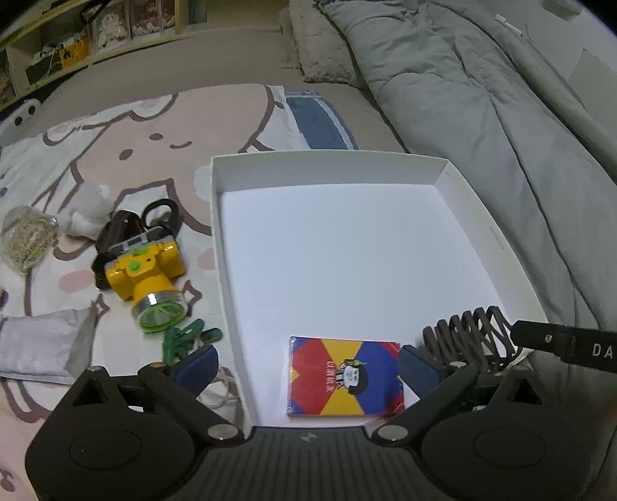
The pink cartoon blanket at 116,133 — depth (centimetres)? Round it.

About 35 cm

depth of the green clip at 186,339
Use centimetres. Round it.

About 21 cm

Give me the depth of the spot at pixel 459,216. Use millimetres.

About 352 mm

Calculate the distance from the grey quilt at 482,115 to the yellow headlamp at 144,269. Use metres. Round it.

About 0.49 m

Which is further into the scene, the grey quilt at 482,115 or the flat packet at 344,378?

The grey quilt

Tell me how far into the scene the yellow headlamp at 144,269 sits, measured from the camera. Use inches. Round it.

About 8 in

